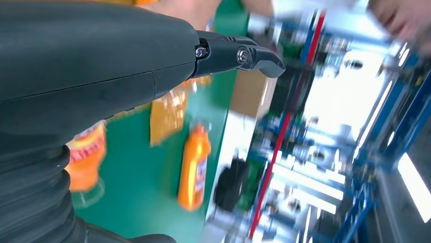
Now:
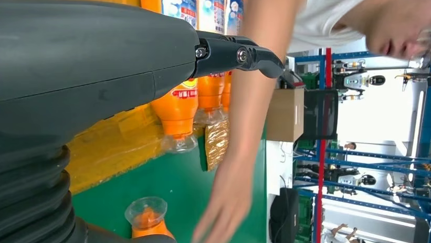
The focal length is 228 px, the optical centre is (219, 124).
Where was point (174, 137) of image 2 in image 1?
hidden
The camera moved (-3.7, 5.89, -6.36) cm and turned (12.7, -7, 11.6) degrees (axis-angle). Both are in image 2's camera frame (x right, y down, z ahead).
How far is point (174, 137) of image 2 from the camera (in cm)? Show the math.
Same point in image 1: hidden, so can't triangulate
Depth by eye ≈ 37.1 cm
